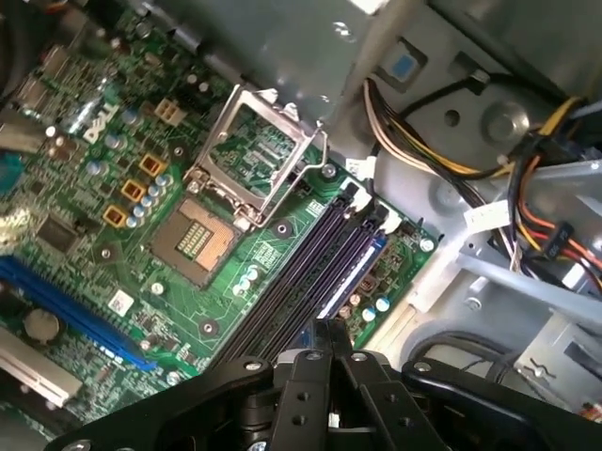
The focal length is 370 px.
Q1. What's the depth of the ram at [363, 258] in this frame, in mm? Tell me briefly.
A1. That's 199 mm.

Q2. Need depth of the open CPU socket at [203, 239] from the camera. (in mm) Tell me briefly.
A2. I'd estimate 219 mm.

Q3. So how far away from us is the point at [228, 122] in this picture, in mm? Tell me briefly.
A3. About 196 mm.

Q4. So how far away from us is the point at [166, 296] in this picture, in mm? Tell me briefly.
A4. About 223 mm from the camera.

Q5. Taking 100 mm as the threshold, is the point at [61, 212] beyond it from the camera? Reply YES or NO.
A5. YES

